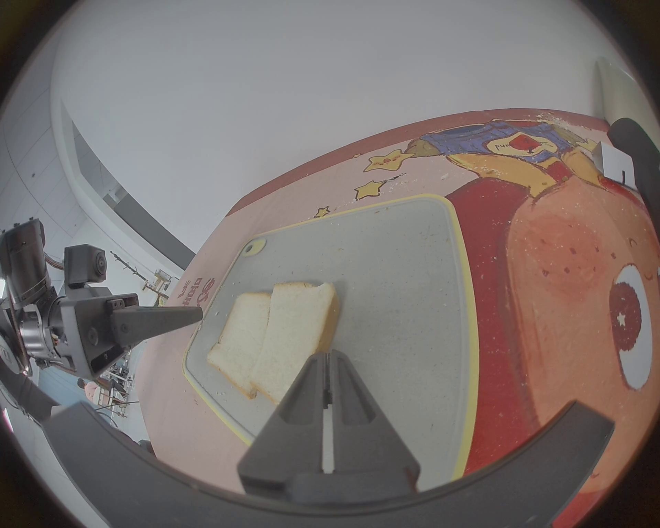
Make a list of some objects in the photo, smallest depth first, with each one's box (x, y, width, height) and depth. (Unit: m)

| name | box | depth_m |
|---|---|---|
| white bread slice | [251, 283, 89, 121] | 0.103 |
| gray cutting board | [184, 196, 290, 294] | 0.105 |
| white bread slice | [207, 293, 64, 106] | 0.114 |

